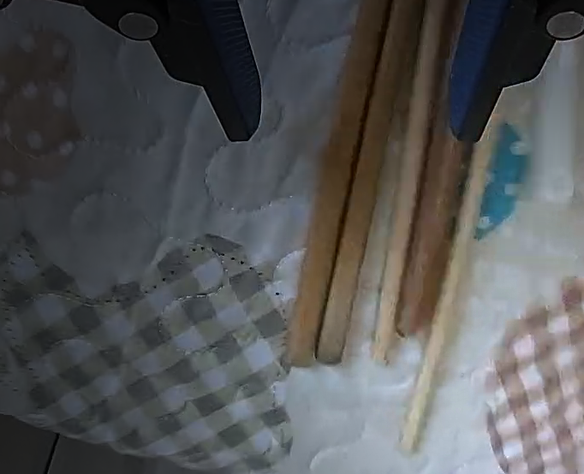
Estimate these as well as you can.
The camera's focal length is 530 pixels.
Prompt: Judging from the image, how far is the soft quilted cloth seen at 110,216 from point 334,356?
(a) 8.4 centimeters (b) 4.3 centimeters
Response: a

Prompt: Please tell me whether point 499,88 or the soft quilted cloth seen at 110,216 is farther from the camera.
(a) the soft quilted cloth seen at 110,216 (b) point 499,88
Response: a

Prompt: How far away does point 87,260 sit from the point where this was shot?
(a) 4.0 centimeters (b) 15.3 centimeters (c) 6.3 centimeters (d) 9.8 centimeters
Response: b

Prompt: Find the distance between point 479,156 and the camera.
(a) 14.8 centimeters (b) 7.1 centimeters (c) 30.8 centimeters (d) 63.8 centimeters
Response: a

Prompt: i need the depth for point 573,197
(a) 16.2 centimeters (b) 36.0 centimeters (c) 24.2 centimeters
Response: a

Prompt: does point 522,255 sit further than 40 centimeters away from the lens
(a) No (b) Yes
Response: a

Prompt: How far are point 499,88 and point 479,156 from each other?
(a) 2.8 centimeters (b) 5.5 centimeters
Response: b

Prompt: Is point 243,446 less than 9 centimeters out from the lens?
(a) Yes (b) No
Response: b

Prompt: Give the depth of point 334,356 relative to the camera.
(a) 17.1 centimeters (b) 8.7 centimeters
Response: a

